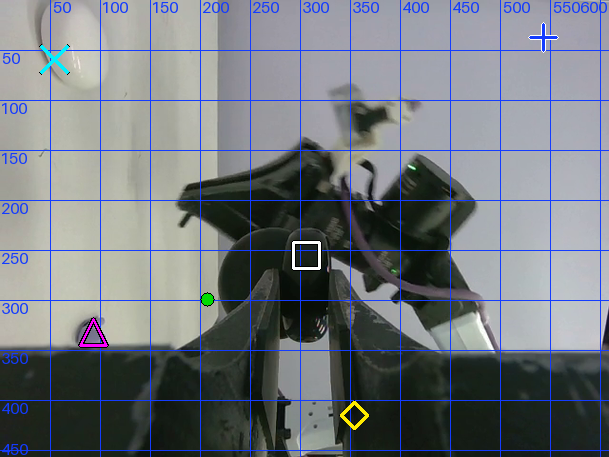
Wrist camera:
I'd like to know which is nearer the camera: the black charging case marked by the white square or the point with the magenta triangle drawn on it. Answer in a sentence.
The black charging case marked by the white square sits closer.
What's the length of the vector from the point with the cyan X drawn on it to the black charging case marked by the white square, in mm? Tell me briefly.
Somewhere around 193 mm.
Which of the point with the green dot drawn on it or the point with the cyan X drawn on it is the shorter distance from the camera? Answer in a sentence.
The point with the cyan X drawn on it is closer.
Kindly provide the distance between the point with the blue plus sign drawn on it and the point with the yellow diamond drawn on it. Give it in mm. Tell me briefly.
Estimated: 934 mm.
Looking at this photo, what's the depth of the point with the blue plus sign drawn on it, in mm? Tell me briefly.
Around 762 mm.
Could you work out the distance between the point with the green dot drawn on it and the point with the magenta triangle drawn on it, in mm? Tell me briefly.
About 404 mm apart.
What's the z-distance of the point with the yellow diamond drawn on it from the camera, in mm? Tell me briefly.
Somewhere near 86 mm.
